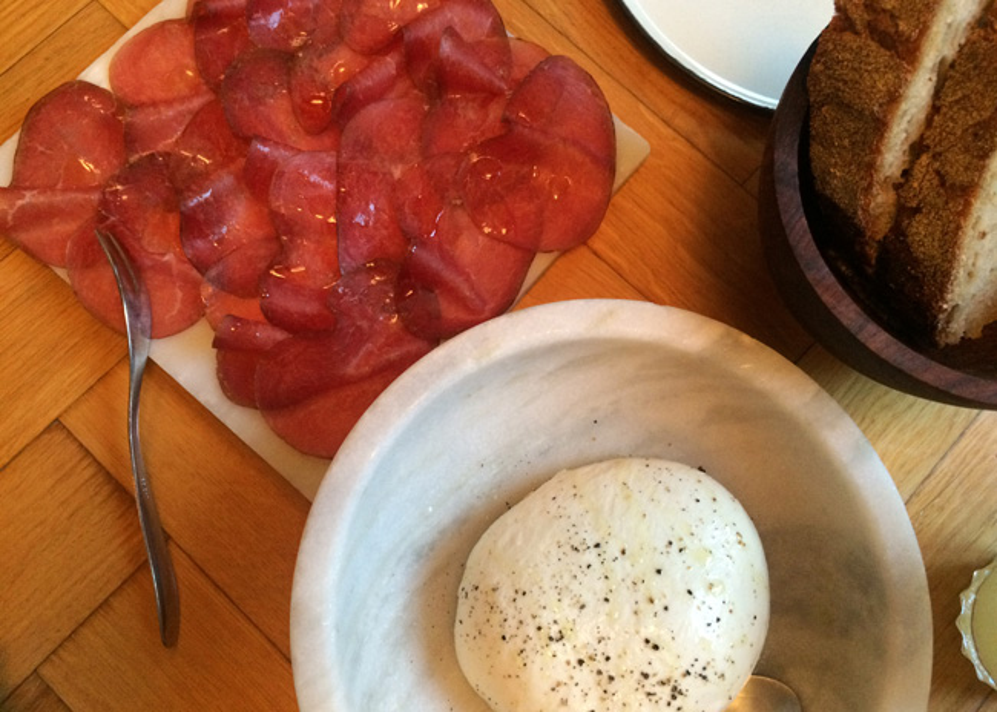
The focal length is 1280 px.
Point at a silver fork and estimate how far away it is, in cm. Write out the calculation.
Position in the image: (143, 485)
Endpoints: (109, 234), (167, 645)
Apparent size = √((167 - 109)² + (645 - 234)²) = 415 px
True size ≈ 18.5 cm
Distance from the camera = focal length · true size / apparent size = 1280 · 18.5 / 415 = 57.1 cm
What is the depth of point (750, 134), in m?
0.59
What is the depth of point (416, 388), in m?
0.47
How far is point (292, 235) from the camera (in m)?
0.58
